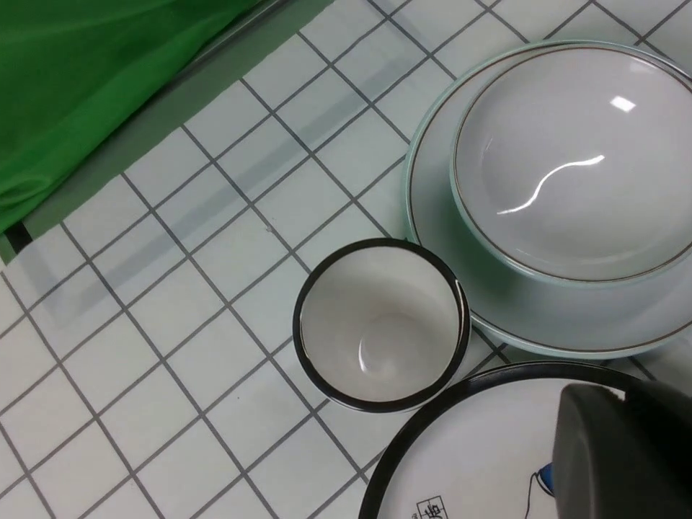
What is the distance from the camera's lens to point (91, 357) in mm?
375

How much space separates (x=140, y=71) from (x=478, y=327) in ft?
0.845

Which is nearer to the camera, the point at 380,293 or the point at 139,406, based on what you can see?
the point at 380,293

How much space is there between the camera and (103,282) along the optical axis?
38.8cm

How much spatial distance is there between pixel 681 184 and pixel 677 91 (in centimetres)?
4.5

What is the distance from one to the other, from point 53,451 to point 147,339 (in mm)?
78

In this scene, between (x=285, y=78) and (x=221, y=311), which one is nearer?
(x=221, y=311)

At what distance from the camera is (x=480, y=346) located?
0.339 m

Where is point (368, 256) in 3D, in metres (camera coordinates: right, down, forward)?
(0.010, -0.001, 0.291)

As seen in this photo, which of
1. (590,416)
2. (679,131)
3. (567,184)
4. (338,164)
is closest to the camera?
(590,416)

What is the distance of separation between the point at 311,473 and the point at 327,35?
26.4cm

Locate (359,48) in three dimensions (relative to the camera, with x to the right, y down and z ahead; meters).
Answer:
(0.008, -0.131, 0.407)

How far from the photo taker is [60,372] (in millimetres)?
376

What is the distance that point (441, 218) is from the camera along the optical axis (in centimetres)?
35.2

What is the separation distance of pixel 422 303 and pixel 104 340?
0.622 ft

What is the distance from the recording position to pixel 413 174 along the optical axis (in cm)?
35.8

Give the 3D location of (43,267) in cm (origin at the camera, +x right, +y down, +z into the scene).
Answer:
(-18.2, 0.5, 39.8)

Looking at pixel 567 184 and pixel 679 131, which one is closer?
pixel 679 131

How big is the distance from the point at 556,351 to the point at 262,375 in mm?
155

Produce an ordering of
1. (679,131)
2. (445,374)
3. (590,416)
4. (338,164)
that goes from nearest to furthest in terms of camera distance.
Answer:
(590,416), (445,374), (679,131), (338,164)

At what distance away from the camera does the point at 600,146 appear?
353mm

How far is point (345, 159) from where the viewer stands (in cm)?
38.6

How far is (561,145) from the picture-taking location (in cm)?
35.7
